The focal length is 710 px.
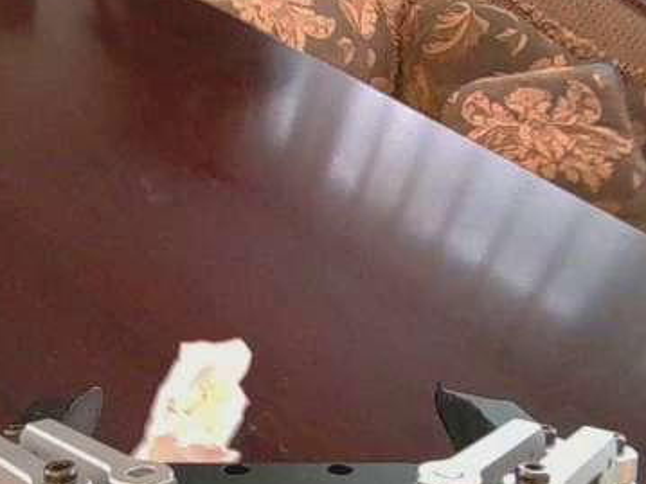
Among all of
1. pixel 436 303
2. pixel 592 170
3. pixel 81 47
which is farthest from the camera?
pixel 592 170

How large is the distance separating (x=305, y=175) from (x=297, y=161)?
0.016 metres

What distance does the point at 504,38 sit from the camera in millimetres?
1449

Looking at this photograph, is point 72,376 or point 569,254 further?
point 569,254

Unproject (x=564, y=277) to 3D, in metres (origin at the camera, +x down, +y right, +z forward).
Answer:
(0.019, 0.129, 0.398)

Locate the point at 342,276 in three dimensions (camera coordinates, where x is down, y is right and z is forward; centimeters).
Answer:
(1.7, 0.9, 34.8)

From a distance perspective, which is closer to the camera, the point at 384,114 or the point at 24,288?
the point at 24,288

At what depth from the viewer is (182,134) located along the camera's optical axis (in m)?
0.419

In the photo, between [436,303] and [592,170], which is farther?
[592,170]

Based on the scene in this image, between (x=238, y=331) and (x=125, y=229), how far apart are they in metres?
0.081

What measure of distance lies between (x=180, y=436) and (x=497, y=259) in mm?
222

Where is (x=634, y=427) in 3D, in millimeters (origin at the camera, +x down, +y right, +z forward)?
(79, 132, 318)

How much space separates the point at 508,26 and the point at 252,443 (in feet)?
4.461

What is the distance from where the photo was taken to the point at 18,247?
30.2 cm

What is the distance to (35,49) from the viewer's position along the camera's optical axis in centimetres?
45.9

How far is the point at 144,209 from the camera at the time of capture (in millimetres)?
349

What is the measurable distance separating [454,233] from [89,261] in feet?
0.670

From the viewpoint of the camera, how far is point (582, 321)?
0.371 metres

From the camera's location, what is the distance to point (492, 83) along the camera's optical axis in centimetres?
139.6

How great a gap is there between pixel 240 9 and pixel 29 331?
41.30 inches

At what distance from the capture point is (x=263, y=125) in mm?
454

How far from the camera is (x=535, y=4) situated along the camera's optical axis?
152.8 cm

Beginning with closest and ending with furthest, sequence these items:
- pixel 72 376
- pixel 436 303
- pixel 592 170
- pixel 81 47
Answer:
pixel 72 376 < pixel 436 303 < pixel 81 47 < pixel 592 170
